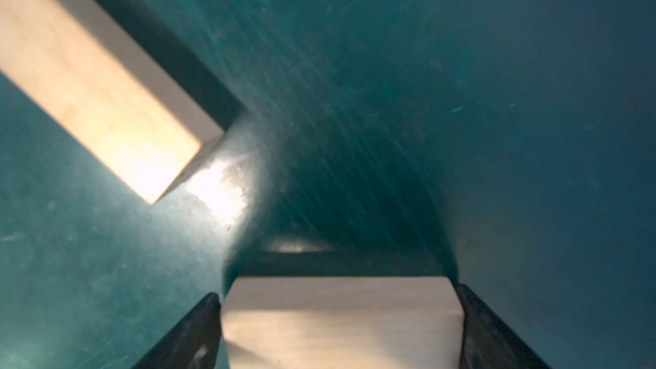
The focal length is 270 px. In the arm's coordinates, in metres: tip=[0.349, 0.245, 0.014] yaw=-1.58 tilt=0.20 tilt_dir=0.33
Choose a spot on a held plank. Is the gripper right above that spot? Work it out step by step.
Held plank: pixel (340, 326)
Going straight down, the gripper lands at: (326, 306)
Gap right in the image ~ 0.005 m
Gap up in the image ~ 0.005 m (measured in the arm's xy plane; from this camera angle, the point appears below the landing spot)
Image right, in the arm's axes = (cos(yaw), sin(yaw)) = (cos(-1.58), sin(-1.58)) = (-0.009, -1.000)
Image up, in the arm's axes = (-sin(yaw), cos(yaw)) = (1.000, -0.009)
Move = gap right * image right + gap up * image up = 0.005 * (-0.009, -1.000) + 0.005 * (1.000, -0.009) = (0.005, -0.005) m
Target = tip + move = (0.349, 0.245) + (0.005, -0.005) = (0.354, 0.240) m
Length of the move = sqrt(0.005**2 + (-0.005)**2) = 0.007 m
Lined up (within 0.02 m)? 0.007 < 0.02, so yes
